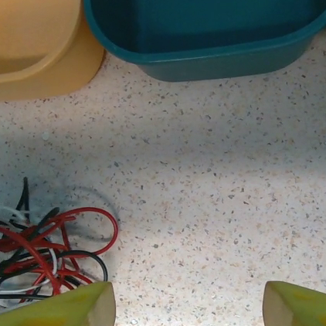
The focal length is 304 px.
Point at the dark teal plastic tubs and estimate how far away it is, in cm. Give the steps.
Pixel: (229, 63)
Endpoints: (97, 39), (312, 39)
Span in pixels = 312 - 97 = 215 px
True span ~ 13.0 cm
Distance from the camera = focal length * true span / span in pixels = 304 * 13.0 / 215 = 18.4 cm
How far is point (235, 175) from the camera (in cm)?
23.3
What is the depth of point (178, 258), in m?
0.24
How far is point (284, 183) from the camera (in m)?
0.23
